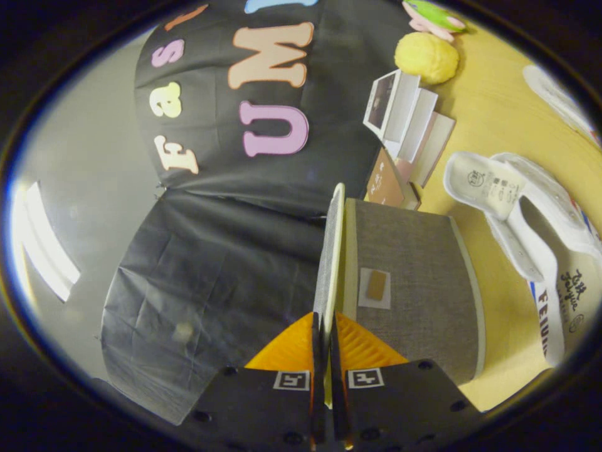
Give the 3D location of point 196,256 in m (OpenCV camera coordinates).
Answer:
(-0.577, 0.183, 1.017)

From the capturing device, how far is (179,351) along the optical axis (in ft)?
2.189

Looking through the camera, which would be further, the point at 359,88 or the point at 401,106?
the point at 359,88

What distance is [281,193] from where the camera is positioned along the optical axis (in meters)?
1.158

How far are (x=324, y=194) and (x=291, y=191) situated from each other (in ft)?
0.602

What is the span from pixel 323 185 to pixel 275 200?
313 mm

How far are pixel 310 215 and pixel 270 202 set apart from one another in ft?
0.821

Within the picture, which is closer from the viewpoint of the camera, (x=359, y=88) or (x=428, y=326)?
(x=428, y=326)

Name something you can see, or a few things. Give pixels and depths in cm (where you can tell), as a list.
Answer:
- grey fabric storage box [418, 282]
- white shoe [534, 220]
- wooden table [493, 119]
- brown card [387, 179]: 46.3 cm
- yellow plush ball [426, 58]

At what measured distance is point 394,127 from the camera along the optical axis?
0.954 feet

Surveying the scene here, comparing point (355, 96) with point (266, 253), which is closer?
point (355, 96)

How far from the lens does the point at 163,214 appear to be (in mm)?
1233

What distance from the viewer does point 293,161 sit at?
0.961 m

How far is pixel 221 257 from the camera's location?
101.7 centimetres

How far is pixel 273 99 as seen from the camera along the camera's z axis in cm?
69.9

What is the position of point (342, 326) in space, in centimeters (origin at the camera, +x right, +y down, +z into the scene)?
(2.2, 6.6, 10.4)

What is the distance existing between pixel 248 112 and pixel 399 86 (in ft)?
2.418

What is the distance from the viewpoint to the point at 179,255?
1015mm
